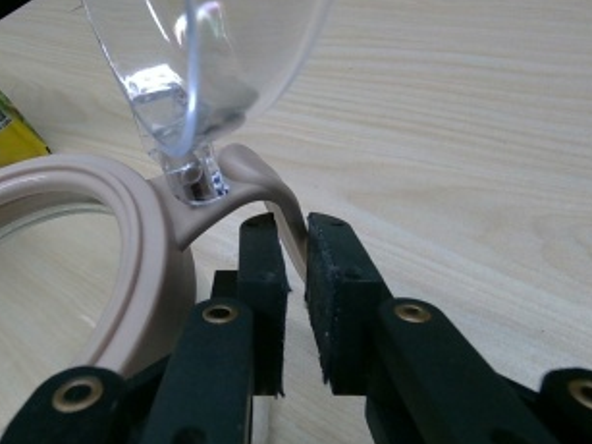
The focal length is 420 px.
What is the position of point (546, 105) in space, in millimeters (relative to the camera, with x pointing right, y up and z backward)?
(121, 57, -215)

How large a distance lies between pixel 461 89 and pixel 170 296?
217mm

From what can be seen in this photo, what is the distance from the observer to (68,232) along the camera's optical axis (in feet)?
0.69

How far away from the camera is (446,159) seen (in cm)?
20.3

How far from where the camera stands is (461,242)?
17.4 centimetres

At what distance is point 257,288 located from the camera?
0.07 m

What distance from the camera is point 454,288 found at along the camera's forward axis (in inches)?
6.38

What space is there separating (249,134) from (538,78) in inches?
6.07

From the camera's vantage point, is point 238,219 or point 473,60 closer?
point 238,219

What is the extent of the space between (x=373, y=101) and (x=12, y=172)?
0.646 ft

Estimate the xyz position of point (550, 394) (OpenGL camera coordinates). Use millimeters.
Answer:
(33, -23, -59)

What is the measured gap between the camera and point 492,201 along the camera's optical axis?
184mm

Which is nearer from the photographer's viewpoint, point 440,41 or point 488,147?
point 488,147

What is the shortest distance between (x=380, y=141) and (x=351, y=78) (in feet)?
0.20

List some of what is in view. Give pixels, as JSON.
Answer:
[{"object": "beige strap", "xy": [284, 217]}]

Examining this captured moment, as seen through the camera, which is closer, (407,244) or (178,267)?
(178,267)

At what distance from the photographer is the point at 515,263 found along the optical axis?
165 millimetres

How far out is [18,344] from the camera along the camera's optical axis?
6.76 inches
